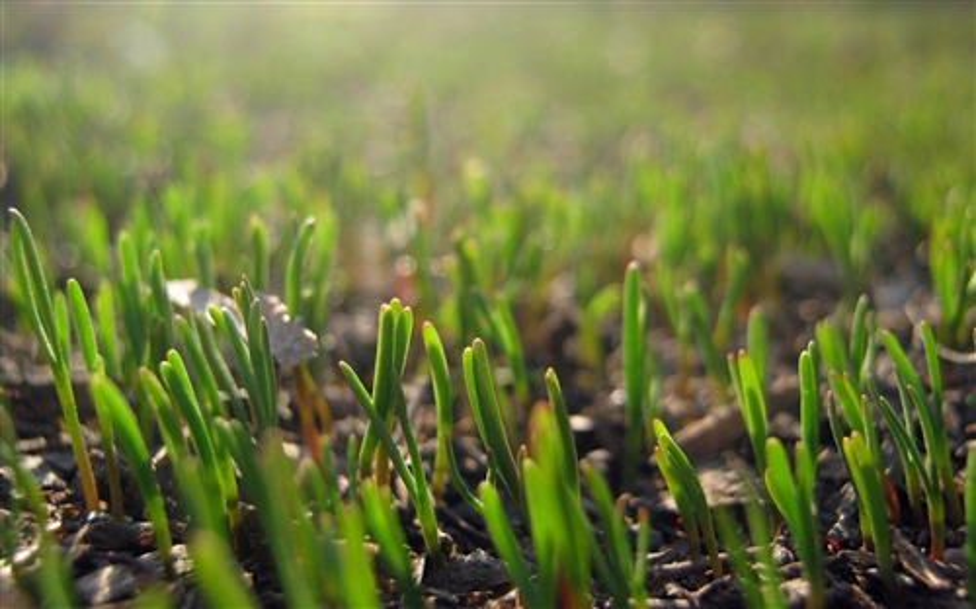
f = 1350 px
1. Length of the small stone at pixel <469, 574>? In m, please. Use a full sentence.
End to end, the small stone at pixel <469, 574> spans about 0.013 metres.
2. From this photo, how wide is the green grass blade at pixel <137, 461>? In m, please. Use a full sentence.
A grasp on the green grass blade at pixel <137, 461> requires a jaw opening of about 0.003 metres.
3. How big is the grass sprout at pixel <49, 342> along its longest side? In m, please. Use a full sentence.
The overall length of the grass sprout at pixel <49, 342> works out to 0.048 metres.
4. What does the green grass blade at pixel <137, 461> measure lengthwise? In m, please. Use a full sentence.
Along its longest axis, the green grass blade at pixel <137, 461> measures 0.029 metres.
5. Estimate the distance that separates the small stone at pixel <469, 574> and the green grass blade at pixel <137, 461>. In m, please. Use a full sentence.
The green grass blade at pixel <137, 461> lies at a distance from the small stone at pixel <469, 574> of about 0.053 metres.
